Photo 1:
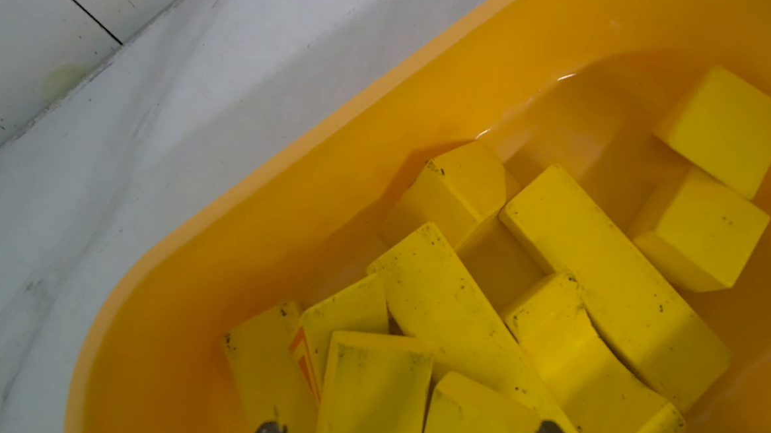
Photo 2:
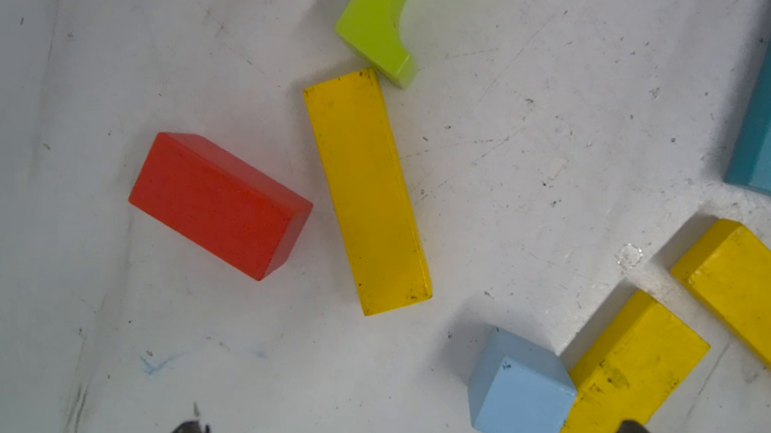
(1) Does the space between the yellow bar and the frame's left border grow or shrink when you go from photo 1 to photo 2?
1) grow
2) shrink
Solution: 2) shrink
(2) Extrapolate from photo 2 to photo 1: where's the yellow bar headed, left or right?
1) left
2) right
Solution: 2) right
